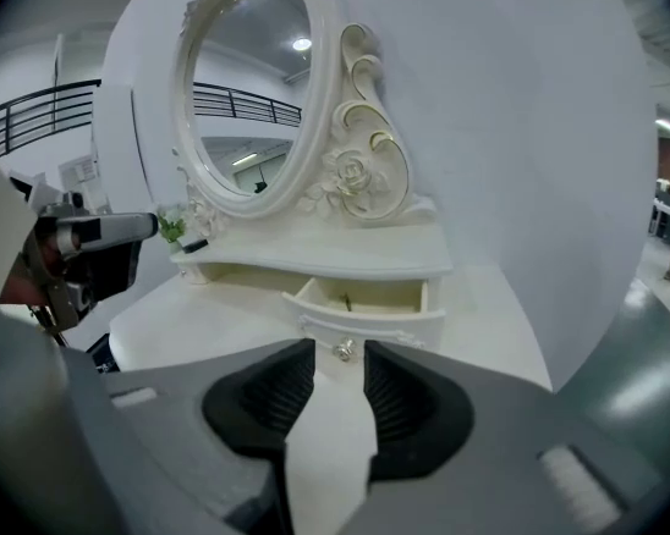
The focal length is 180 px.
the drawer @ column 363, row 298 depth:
26.3 centimetres
